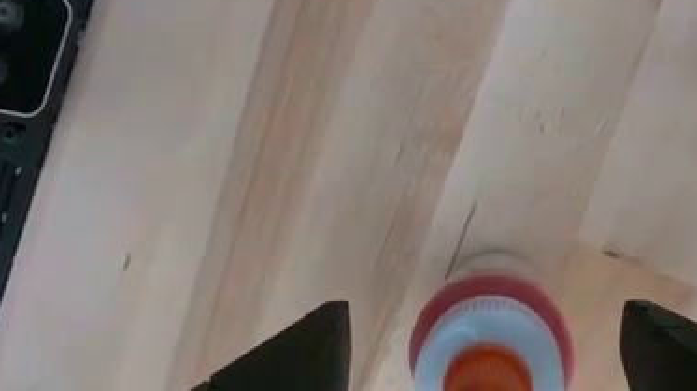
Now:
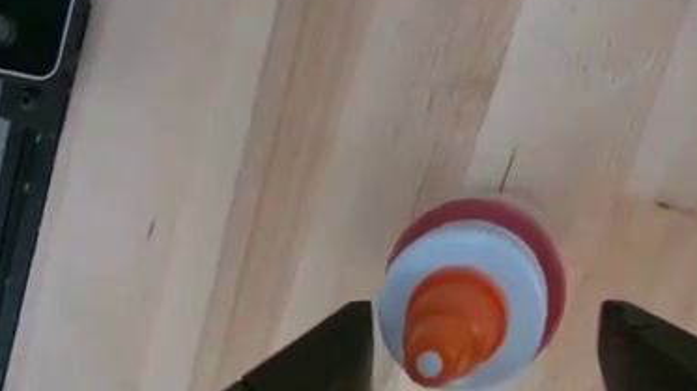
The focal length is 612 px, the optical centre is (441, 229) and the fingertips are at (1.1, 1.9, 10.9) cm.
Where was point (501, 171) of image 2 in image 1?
[463, 220]
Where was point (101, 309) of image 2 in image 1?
[73, 338]
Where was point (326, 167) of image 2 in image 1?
[299, 210]
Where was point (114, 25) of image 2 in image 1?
[101, 63]
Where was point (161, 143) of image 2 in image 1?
[141, 180]
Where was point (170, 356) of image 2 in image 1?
[140, 386]
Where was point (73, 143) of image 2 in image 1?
[54, 175]
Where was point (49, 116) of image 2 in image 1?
[31, 150]
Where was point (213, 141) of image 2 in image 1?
[192, 181]
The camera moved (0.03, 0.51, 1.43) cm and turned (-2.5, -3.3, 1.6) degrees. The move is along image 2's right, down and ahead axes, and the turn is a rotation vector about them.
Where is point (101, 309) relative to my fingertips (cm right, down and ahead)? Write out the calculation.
Match in image 1: (73, 338)
Lens distortion: small
Corrected for the turn = (73, 338) rotated by (2.5, 3.3, -1.6) degrees = (124, 317)
Parallax in x = 124 - 101 = 23 px
Pixels from centre = 124 - 441 = -317 px
Depth = (focal length * move right - pixels from centre * move ahead) / parallax = (612 * 0.03 - (-317) * 1.43) / 23 = (18.36 - (-453.31)) / 23 = 471.67 / 23 = 20.5 cm
Right of the camera = (x - centre x) * depth / focal length = (101 - 441) * 20.5 / 612 = -11.4 cm
Down from the camera = (y - centre y) * depth / focal length = (309 - 229) * 20.5 / 612 = 2.7 cm
Offset = (right, down, depth) - fingertips = (-11.4, 2.7, 20.5) - (1.1, 1.9, 10.9) = (-12.5, 0.8, 9.6) cm
Between the fingers? no
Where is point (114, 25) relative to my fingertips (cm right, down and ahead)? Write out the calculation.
Match in image 1: (101, 63)
Lens distortion: small
Corrected for the turn = (101, 63) rotated by (2.5, 3.3, -1.6) degrees = (137, 48)
Parallax in x = 137 - 114 = 23 px
Pixels from centre = 137 - 441 = -304 px
Depth = (focal length * move right - pixels from centre * move ahead) / parallax = (612 * 0.03 - (-304) * 1.43) / 23 = (18.36 - (-434.72)) / 23 = 453.08 / 23 = 19.7 cm
Right of the camera = (x - centre x) * depth / focal length = (114 - 441) * 19.7 / 612 = -10.5 cm
Down from the camera = (y - centre y) * depth / focal length = (25 - 229) * 19.7 / 612 = -6.6 cm
Offset = (right, down, depth) - fingertips = (-10.5, -6.6, 19.7) - (1.1, 1.9, 10.9) = (-11.6, -8.5, 8.8) cm
Between the fingers? no
